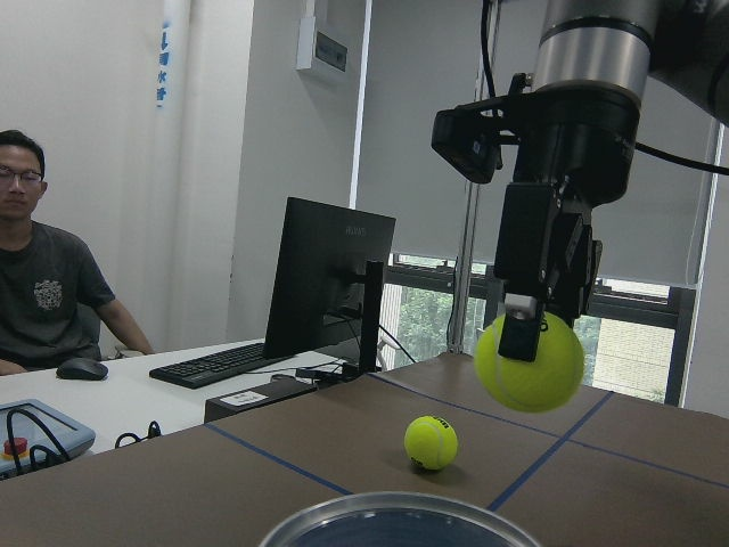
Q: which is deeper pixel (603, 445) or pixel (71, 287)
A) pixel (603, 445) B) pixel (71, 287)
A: B)
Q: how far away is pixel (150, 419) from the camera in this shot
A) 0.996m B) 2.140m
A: A)
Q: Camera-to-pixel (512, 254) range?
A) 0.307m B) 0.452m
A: A)
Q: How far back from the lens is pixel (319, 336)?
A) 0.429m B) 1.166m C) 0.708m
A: B)
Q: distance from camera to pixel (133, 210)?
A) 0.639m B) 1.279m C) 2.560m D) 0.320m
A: C)
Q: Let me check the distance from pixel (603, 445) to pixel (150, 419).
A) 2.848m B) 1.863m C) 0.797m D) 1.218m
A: C)
